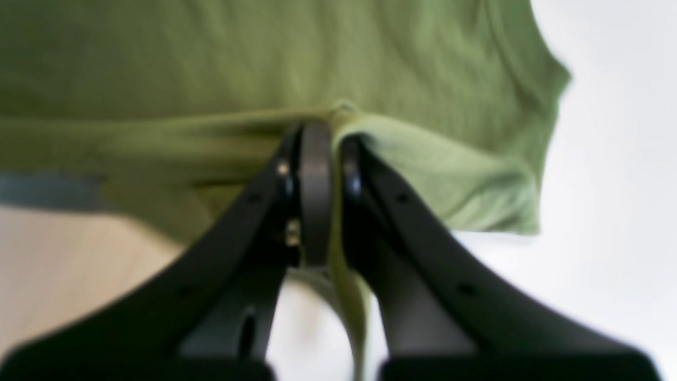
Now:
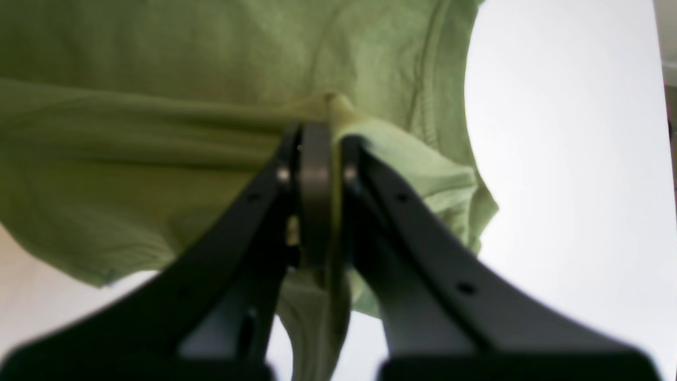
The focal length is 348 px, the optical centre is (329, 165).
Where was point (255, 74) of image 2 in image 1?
[333, 1]
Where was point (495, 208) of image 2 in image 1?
[568, 79]
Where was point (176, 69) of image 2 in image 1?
[269, 7]
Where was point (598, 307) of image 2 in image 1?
out of view
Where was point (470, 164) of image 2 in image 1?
[537, 44]
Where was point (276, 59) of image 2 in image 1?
out of view
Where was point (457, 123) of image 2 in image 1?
[520, 13]
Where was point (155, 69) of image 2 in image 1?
[253, 9]
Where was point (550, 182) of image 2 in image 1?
[624, 53]
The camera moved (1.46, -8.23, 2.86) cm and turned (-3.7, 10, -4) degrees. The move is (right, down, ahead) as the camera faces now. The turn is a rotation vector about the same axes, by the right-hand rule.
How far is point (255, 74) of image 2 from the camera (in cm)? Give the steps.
Match in image 1: (333, 1)
Lens distortion: small
With the camera's turn undone = (333, 1) rotated by (3.7, -10, 4) degrees = (284, -31)
Parallax in y = -31 − 74 = -105 px
Pixels from centre = -31 − 165 = -196 px
Depth = (focal length × move down − pixels from centre × move ahead) / parallax = (348 × (-8.23) − (-196) × 2.86) / (-105) = (-2864.04 − (-560.56)) / (-105) = -2303.48 / (-105) = 21.9 cm
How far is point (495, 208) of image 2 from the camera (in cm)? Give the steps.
Match in image 1: (568, 79)
Lens distortion: small
With the camera's turn undone = (568, 79) rotated by (3.7, -10, 4) degrees = (496, 78)
Parallax in y = 78 − 208 = -130 px
Pixels from centre = 78 − 165 = -87 px
Depth = (focal length × move down − pixels from centre × move ahead) / parallax = (348 × (-8.23) − (-87) × 2.86) / (-130) = (-2864.04 − (-248.82)) / (-130) = -2615.22 / (-130) = 20.1 cm
